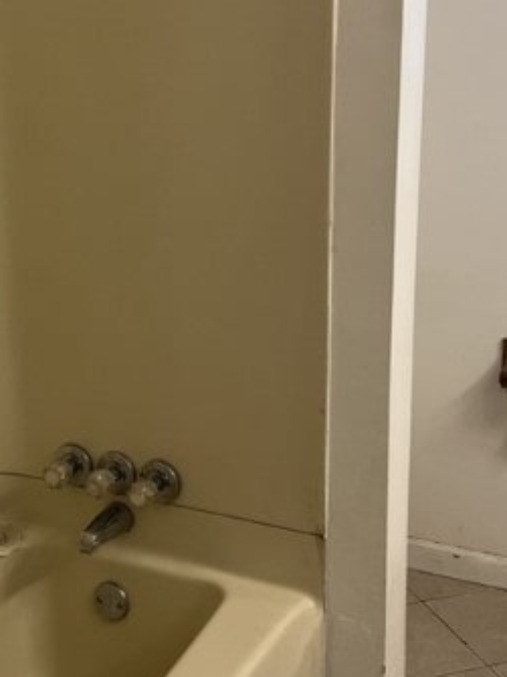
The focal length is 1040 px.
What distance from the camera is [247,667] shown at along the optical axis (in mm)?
1571

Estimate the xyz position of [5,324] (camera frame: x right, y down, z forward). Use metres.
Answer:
(-0.46, -0.03, 1.89)

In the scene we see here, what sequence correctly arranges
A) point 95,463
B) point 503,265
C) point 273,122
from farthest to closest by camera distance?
point 503,265, point 95,463, point 273,122

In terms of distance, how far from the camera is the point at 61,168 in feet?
5.79

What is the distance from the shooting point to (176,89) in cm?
163

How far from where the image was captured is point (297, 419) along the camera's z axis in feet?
5.57

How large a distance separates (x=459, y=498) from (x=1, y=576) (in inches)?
46.6

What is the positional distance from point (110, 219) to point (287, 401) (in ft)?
1.41

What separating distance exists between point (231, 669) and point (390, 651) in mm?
372

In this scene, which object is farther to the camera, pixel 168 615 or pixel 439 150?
pixel 439 150

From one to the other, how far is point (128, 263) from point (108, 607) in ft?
2.03

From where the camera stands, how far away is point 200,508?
5.92 feet

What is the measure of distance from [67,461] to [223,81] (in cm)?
73

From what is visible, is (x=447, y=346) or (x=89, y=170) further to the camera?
(x=447, y=346)

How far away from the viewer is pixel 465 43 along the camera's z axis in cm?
227

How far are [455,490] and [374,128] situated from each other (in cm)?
125

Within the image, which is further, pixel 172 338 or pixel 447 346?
pixel 447 346

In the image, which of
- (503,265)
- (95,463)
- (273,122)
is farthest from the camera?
(503,265)

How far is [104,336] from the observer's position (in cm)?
181

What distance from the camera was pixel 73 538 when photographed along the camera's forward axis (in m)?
1.91

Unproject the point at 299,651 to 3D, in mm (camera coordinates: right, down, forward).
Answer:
(73, 509, 1711)

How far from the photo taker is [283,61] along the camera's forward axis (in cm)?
155

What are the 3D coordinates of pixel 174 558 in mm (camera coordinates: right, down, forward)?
(-141, 388, 1834)
